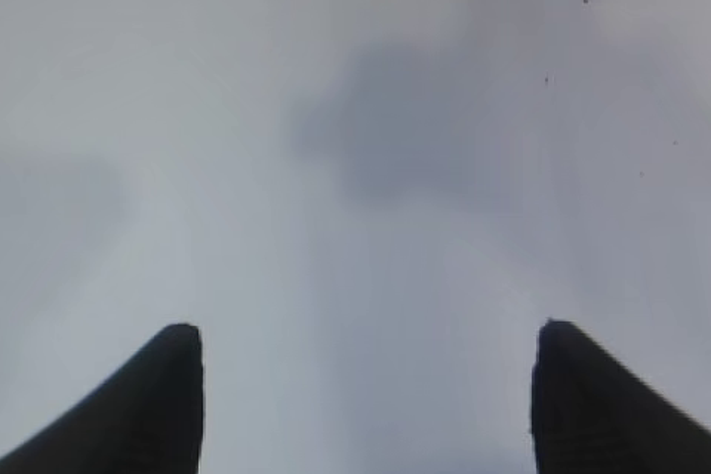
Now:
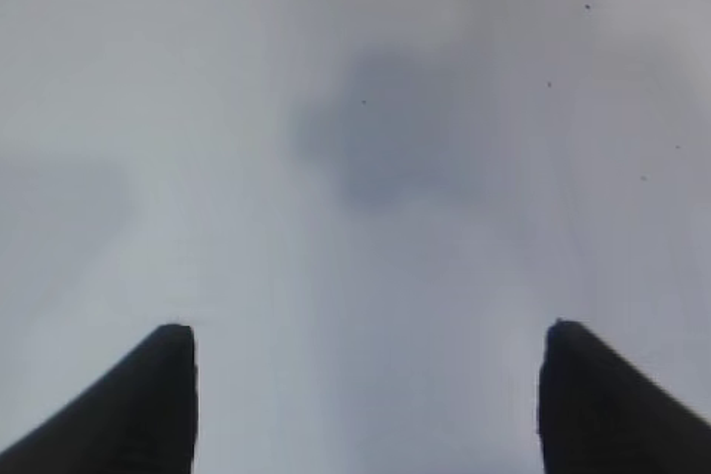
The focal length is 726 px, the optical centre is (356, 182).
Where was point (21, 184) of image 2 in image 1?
[16, 180]
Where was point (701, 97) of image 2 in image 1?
[700, 92]
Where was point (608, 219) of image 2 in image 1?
[606, 215]
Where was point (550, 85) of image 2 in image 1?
[548, 80]
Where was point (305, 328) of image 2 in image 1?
[303, 324]
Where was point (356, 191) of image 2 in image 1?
[353, 187]
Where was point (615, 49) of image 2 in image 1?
[613, 44]
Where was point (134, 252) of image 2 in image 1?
[130, 249]
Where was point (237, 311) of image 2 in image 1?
[234, 308]
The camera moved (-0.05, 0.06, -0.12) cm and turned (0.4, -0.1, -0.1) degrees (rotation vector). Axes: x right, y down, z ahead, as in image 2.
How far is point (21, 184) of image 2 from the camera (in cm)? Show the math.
In image 1: (16, 180)
Lens distortion: small
Corrected for the turn = (16, 180) rotated by (-0.4, 0.1, 0.1) degrees = (18, 184)
Disparity in x = 18 - 21 = -3 px, too small to triangulate
Depth ≈ 27.9 cm
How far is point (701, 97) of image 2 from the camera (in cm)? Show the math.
In image 1: (700, 92)
Lens distortion: small
Corrected for the turn = (700, 92) rotated by (-0.4, 0.1, 0.1) degrees = (701, 98)
Disparity in y = 98 - 97 = 1 px, too small to triangulate
Depth ≈ 32.8 cm
